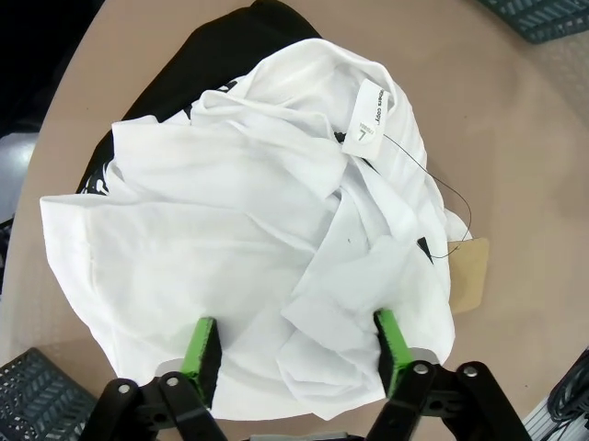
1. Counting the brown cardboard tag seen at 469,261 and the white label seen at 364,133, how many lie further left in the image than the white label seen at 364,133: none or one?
none
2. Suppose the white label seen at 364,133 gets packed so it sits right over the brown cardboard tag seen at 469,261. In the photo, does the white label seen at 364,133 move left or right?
right
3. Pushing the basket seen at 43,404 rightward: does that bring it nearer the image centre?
yes
